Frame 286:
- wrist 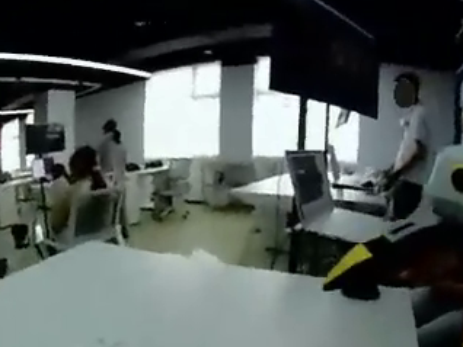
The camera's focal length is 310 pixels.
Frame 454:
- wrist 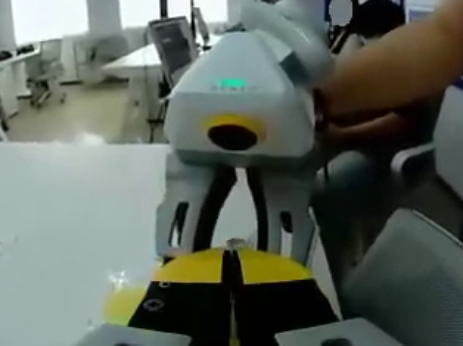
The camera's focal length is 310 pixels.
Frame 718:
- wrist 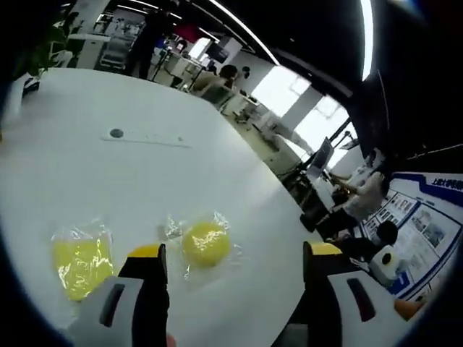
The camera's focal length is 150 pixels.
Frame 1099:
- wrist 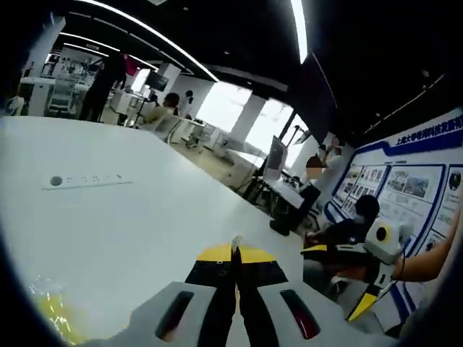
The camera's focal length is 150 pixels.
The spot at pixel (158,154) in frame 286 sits 18.8 feet from the camera.
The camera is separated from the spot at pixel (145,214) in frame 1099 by 1.0 feet.
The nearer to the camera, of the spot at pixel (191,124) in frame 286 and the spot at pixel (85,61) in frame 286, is the spot at pixel (85,61) in frame 286.
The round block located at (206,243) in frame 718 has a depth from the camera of 0.8 feet.
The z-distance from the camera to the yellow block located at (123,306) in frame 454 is 1.2 feet.
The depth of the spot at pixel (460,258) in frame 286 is 0.7 feet.
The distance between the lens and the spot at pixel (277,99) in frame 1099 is 14.4 feet.
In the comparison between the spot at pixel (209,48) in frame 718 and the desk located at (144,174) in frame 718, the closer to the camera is the desk located at (144,174) in frame 718.
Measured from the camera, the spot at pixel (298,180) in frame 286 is 3.1 feet away.
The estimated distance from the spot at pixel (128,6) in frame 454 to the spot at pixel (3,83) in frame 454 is 7.4 feet.
